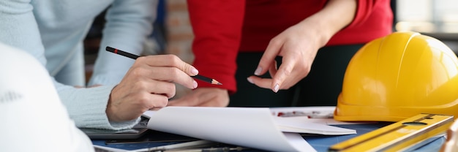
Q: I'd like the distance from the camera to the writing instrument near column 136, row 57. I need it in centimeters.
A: 117.5cm.
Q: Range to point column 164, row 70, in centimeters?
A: 114.8cm.
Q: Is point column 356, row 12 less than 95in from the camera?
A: Yes.
